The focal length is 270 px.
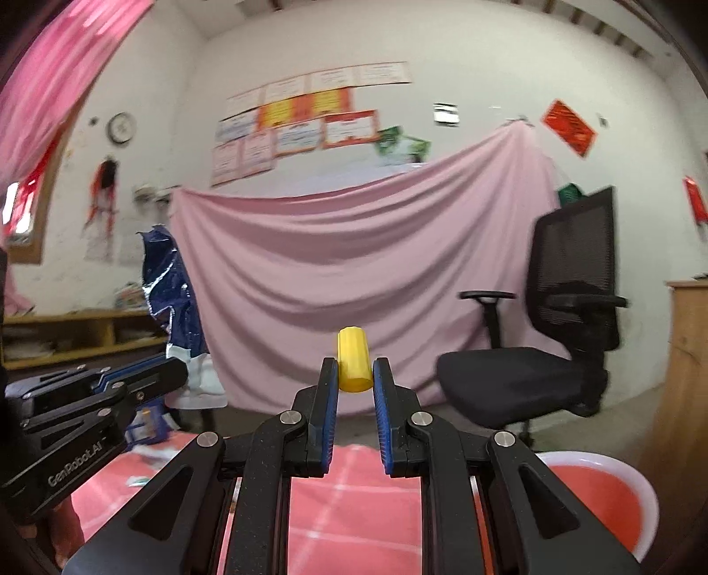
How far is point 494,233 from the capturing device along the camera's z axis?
0.979 meters

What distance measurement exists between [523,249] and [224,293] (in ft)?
4.235

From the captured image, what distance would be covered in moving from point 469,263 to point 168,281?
3.440 feet

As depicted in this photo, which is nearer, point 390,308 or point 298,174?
point 390,308

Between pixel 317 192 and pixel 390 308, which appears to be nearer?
pixel 390 308

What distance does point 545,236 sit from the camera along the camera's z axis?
0.765m

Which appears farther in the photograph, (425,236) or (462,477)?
(425,236)

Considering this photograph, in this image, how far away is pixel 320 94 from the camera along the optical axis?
1.162m

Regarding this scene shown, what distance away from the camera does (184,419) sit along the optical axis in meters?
1.272

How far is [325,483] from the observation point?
0.281 metres

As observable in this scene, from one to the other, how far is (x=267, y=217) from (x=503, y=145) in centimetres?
113.7

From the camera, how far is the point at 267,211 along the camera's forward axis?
1128 millimetres

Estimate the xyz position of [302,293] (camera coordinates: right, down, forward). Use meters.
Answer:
(-0.199, -0.012, 1.088)

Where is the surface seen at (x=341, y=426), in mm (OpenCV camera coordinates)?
(-44, 597, 1148)

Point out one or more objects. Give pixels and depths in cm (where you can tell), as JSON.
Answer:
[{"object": "small yellow cylinder", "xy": [352, 364], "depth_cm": 11.7}, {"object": "black mesh office chair", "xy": [571, 309]}]

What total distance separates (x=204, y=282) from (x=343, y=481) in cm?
112.6

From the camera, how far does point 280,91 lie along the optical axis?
120.3 centimetres

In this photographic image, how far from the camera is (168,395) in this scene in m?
0.127
